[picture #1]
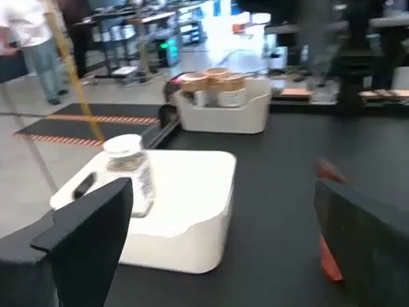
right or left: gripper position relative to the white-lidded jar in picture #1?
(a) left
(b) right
(b) right
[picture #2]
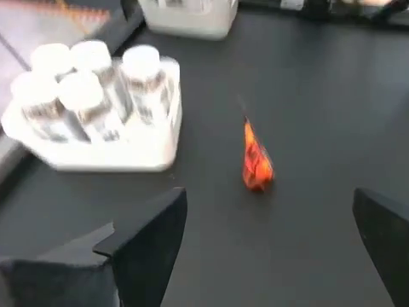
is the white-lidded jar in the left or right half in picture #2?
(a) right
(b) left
(b) left
